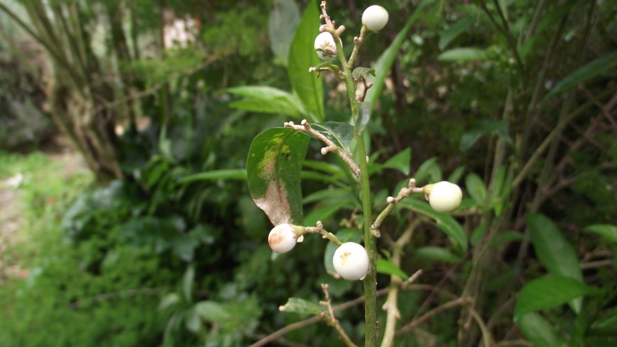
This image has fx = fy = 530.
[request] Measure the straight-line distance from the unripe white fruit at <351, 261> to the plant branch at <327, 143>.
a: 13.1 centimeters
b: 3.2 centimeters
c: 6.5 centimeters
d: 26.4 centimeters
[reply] b
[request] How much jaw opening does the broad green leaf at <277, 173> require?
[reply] 1.6 centimeters
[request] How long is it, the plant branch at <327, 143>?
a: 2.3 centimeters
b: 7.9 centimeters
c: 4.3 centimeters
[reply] a
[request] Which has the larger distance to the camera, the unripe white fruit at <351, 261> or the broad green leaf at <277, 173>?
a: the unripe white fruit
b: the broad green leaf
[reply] b
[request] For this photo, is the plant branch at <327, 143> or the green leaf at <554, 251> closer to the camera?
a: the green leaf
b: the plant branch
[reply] b
